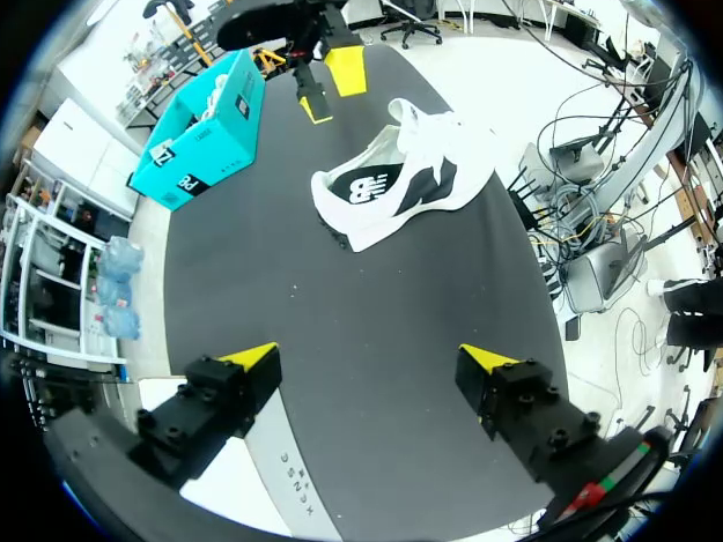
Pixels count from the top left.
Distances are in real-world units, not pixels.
What is the Euclidean distance between the spot at pixel column 377, row 197 and the spot at pixel column 238, row 314? No need to be exact. -> around 29 cm
what is distance of the spot at pixel column 388, row 447 to the camera
No need to be exact. -> around 27 cm
Given 50 cm, is the spot at pixel column 285, row 289 nearer the camera than that? (Y/N) -> Y
In the actual world, the spot at pixel column 349, row 346 is how far from the spot at pixel column 441, row 312? No need to be exact. -> around 13 cm
Am I right that the spot at pixel column 238, row 314 is closer to the camera than the spot at pixel column 256, row 172, or not? (Y/N) -> Y
i need the depth for the spot at pixel column 349, row 346
No need to be exact. -> around 31 cm
Depth estimate for the spot at pixel column 377, row 197, please. No need to be exact. -> around 31 cm
If I'm looking through this camera, how far away is the spot at pixel column 441, row 312? No need to be exact. -> around 30 cm
